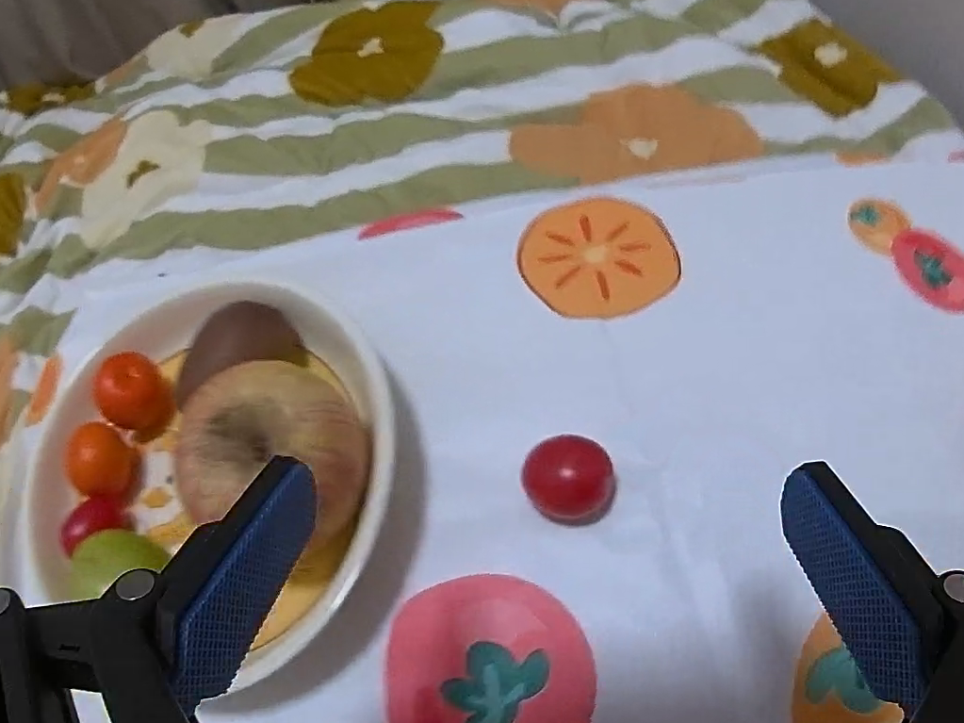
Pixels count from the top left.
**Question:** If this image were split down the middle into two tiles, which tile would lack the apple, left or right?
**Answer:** right

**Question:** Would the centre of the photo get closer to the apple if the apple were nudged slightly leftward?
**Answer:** no

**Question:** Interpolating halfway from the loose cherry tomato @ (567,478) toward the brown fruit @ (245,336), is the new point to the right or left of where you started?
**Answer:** left

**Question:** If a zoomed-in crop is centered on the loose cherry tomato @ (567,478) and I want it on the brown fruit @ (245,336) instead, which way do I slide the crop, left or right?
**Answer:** left

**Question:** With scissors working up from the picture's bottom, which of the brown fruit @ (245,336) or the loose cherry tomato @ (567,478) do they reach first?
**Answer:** the loose cherry tomato

